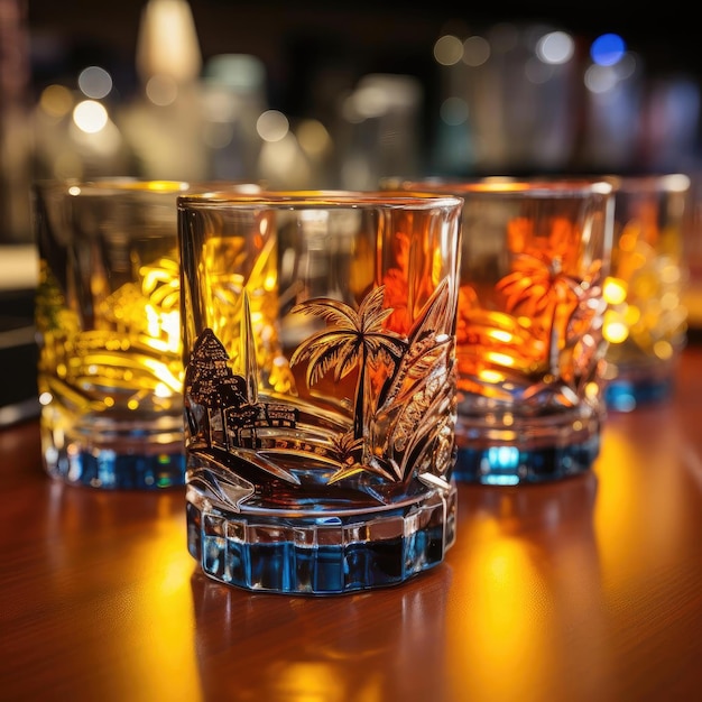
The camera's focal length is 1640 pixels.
Operator: Would the spot at (505,345) be farther from the viewpoint than the glass rim at (319,199)?
[A] No
[B] Yes
Robot: B
Operator: I'd like to know the distance between the glass rim at (319,199) and the faceted glass bottom at (321,546).
[A] 34.2 cm
[B] 18.2 cm
[C] 9.7 cm
Robot: C
Operator: What's the depth of the faceted glass bottom at (321,546) in this frame?
[A] 23.3 cm
[B] 88.9 cm
[C] 45.5 cm
Robot: C
Operator: Give an estimate of the distance between the spot at (218,229) and the spot at (421,223).
[A] 2.9 cm
[B] 5.8 cm
Robot: B
Operator: depth from camera for the spot at (421,223)
[A] 45.9 cm
[B] 77.4 cm
[C] 16.2 cm
[D] 27.2 cm
Robot: A
